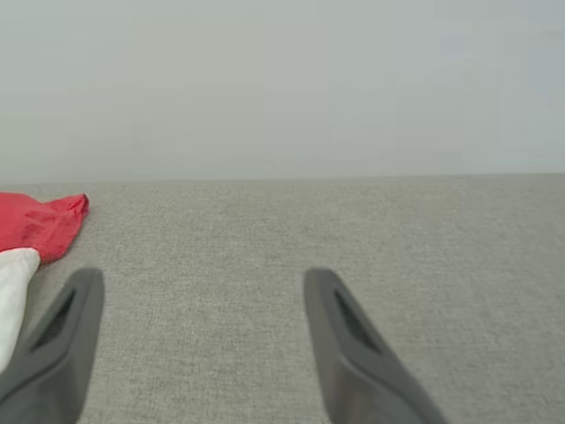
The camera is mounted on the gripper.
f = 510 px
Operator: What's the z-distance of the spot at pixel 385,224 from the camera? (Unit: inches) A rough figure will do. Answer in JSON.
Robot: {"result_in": 14}
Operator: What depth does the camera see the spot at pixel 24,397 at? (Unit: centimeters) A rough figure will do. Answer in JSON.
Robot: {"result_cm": 7}
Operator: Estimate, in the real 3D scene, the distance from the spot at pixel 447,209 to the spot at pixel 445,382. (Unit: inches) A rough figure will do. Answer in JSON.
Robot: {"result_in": 7}
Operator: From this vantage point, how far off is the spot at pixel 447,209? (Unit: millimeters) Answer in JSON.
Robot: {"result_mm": 392}
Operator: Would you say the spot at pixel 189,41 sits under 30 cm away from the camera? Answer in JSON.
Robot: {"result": false}
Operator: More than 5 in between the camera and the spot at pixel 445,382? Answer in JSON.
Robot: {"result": true}
